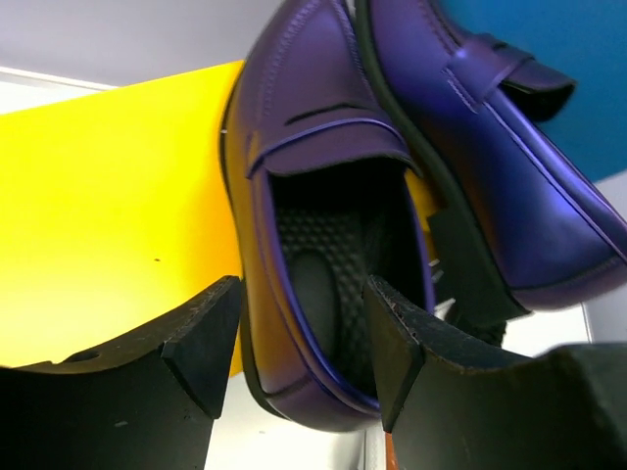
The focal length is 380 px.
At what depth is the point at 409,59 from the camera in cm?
22.8

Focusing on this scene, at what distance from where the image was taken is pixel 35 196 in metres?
0.22

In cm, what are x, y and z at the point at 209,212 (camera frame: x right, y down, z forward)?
(-6.9, -1.8, 24.6)

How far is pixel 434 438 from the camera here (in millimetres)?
69

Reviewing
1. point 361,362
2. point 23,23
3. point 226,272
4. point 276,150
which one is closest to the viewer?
point 276,150

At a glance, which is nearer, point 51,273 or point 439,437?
point 439,437

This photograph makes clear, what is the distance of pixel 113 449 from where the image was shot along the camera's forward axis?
0.06 meters

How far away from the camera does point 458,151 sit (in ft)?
0.75

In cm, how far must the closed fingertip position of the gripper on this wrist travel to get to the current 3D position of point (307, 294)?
7.5

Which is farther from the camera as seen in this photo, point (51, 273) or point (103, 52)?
point (103, 52)

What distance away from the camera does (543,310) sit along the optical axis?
0.23 metres

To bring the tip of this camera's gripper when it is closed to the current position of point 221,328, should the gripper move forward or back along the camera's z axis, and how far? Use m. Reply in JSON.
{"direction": "back", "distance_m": 0.027}

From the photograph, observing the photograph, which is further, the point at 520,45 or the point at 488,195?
the point at 520,45

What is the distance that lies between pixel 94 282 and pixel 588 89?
0.32 meters

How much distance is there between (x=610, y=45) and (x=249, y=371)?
0.27 meters

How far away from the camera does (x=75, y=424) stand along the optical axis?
0.05 meters

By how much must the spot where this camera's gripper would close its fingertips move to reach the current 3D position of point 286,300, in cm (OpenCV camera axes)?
(-0.7, 0.9, 1.2)

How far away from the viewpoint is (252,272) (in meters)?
0.19

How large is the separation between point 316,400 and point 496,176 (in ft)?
0.51

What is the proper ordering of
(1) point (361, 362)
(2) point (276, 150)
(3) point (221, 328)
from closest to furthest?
(3) point (221, 328), (2) point (276, 150), (1) point (361, 362)

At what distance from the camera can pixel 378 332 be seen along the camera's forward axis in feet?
0.39

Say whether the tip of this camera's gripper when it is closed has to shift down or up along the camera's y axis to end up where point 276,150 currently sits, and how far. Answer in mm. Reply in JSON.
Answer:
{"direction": "up", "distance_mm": 62}

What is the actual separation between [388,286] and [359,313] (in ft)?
0.33

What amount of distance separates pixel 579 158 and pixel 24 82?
64.0 cm

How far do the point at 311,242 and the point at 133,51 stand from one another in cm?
42.1

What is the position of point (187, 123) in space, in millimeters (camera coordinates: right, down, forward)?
(-87, -79, 257)

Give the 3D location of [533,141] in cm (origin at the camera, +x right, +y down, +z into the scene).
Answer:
(11.5, -5.3, 20.1)
